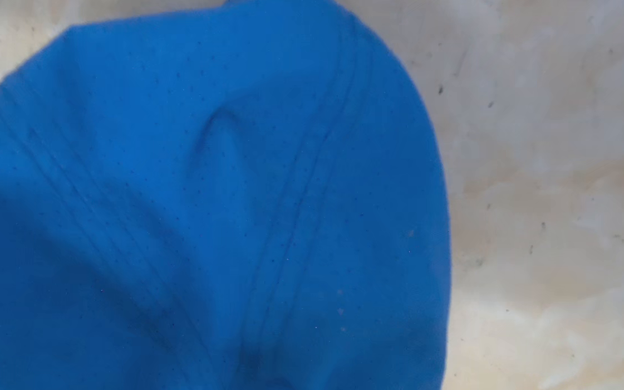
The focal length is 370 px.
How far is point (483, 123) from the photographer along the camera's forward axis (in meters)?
0.151

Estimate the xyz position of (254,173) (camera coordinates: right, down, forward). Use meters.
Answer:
(-0.015, -0.005, 0.096)

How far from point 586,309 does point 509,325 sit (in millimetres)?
27

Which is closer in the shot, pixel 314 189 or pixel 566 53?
pixel 314 189

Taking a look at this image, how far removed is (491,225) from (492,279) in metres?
0.020

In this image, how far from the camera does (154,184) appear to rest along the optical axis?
9.4 centimetres

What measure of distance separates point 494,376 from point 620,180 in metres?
0.081

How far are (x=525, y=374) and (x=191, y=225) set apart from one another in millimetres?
150

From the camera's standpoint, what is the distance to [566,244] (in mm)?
159

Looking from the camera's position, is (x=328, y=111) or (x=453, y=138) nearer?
(x=328, y=111)

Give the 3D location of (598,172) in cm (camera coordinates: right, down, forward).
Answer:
(9.8, -0.5, 15.6)

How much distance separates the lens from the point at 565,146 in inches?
6.08

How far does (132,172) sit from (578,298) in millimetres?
168

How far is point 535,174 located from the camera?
0.155 meters

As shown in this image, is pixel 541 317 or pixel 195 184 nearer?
pixel 195 184

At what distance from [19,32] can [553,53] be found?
0.630ft

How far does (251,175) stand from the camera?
0.096 metres

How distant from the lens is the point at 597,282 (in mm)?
162

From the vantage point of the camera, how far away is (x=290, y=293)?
0.099m

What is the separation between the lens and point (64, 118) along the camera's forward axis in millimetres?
86

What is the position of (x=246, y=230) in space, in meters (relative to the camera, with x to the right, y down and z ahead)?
(-0.018, 0.009, 0.096)
